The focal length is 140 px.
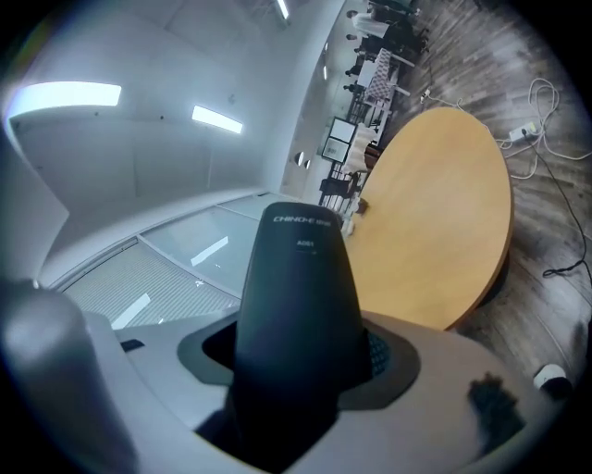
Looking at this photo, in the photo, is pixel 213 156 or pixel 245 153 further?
pixel 245 153

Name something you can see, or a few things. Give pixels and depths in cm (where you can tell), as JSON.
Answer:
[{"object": "telephone", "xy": [296, 306], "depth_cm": 6.6}, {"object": "table", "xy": [444, 214]}]

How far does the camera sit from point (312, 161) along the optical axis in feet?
14.927

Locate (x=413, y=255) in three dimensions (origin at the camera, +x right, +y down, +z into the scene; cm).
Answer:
(30.1, 4.8, 30.0)

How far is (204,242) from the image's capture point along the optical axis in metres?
1.045

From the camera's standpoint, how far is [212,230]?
48.20 inches

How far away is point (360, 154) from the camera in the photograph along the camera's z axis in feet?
7.091

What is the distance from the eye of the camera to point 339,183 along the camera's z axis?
3.126 metres

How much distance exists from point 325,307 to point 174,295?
34.50 inches

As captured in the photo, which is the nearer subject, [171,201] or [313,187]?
[171,201]

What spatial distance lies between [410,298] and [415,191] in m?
0.319

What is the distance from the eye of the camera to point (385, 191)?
570 mm

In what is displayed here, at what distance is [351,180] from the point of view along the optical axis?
2896 millimetres

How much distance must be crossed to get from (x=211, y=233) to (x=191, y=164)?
209.1 centimetres

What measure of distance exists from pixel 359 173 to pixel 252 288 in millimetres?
3318

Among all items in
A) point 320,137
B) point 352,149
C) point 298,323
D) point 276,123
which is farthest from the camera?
point 320,137

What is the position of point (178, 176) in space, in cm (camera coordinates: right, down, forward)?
(-218.8, -110.7, 196.4)

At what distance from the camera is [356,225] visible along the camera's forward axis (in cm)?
85.4
